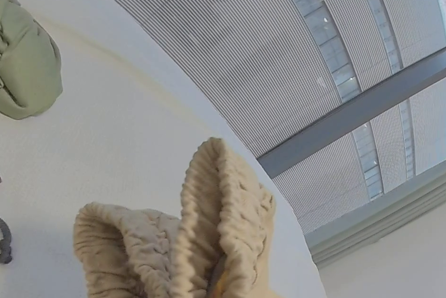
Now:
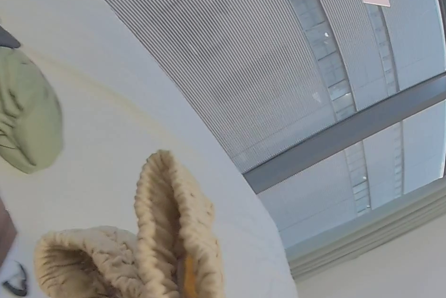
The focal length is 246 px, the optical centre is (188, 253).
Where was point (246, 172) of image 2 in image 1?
[258, 158]
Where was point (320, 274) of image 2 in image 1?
[337, 264]
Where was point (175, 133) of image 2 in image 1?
[183, 112]
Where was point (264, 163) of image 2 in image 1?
[272, 149]
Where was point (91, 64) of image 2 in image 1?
[90, 36]
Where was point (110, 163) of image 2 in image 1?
[117, 125]
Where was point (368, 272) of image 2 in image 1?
[386, 257]
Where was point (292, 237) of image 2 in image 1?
[308, 225]
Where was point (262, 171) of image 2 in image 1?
[272, 157]
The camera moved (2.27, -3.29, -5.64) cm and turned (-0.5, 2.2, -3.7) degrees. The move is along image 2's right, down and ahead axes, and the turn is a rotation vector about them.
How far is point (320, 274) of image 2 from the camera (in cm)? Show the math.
Match in image 1: (337, 264)
Lens distortion: too large to triangulate
Estimated depth ≈ 204.1 cm
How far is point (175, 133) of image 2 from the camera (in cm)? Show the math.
Match in image 1: (183, 112)
Lens distortion: too large to triangulate
Estimated depth ≈ 57.8 cm
